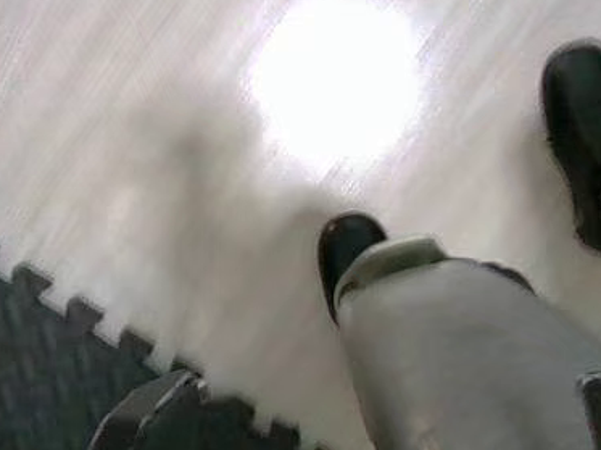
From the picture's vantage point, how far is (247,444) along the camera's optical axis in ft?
1.91

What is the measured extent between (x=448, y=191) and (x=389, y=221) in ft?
0.20

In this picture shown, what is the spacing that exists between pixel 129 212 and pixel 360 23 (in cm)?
25.8

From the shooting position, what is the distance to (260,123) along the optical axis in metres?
0.59

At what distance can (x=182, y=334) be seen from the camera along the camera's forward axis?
23.98 inches

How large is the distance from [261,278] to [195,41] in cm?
21.1

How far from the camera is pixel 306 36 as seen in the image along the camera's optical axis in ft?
1.91

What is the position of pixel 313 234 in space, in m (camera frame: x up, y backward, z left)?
(-0.010, -0.604, -0.012)

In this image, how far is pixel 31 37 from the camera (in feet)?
1.88

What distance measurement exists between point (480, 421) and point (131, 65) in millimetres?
509

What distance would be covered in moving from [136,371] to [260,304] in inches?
4.86

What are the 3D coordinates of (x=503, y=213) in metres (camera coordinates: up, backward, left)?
(0.010, -0.610, -0.190)

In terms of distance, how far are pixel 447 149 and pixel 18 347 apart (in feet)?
1.34

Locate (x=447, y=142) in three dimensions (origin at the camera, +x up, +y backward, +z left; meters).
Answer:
(0.074, -0.599, -0.133)

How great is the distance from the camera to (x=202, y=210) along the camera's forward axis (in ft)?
1.96

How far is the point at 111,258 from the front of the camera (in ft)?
1.96

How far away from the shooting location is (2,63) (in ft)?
1.88

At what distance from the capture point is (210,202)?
0.59 m
